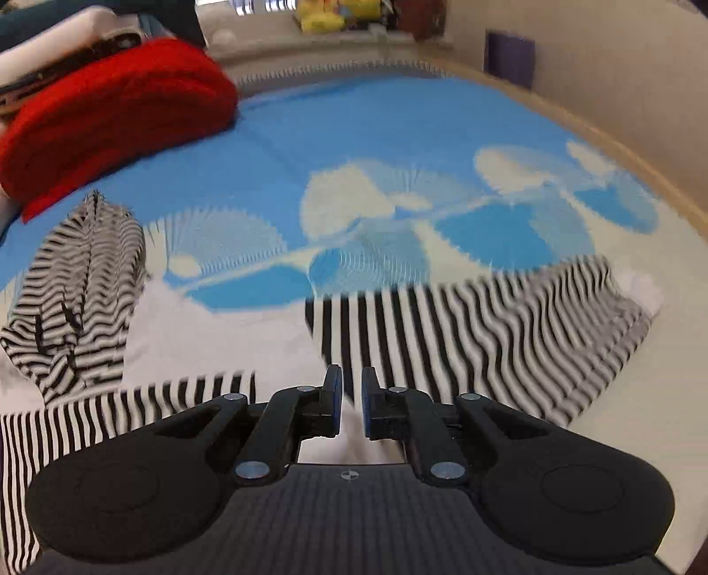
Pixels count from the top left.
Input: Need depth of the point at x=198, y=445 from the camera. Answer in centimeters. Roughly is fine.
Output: From the viewpoint of this photo, the point at x=198, y=445 is 6 centimeters away.
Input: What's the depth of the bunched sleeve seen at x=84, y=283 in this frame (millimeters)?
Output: The camera is separated from the bunched sleeve seen at x=84, y=283 by 312 millimeters.
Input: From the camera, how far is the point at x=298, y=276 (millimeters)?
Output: The point at x=298, y=276 appears at a camera distance of 328 millimeters.
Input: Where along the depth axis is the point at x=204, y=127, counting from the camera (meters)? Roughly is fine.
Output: The distance between the lens and the point at x=204, y=127 is 0.58 meters.
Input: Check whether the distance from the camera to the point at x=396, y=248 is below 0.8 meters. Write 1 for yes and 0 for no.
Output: 1
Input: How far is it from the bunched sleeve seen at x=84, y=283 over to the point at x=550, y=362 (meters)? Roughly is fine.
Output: The direct distance between the bunched sleeve seen at x=84, y=283 and the point at x=550, y=362 works out to 0.52 meters.
